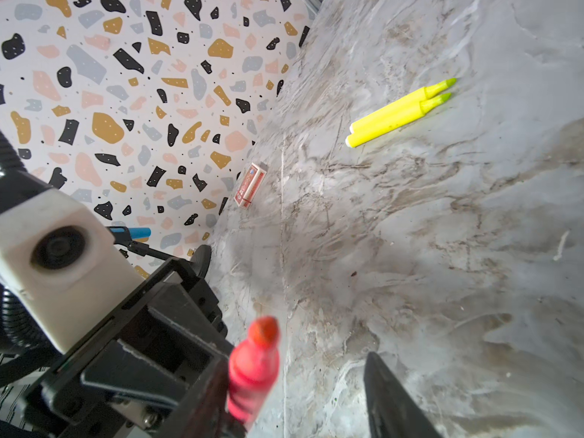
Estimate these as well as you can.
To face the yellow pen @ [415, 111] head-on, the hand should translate 124 millimetres right and 67 millimetres up.
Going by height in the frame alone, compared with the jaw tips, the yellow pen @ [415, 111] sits higher.
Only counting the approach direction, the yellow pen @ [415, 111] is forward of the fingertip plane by 212 millimetres.
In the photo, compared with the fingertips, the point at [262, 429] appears lower.
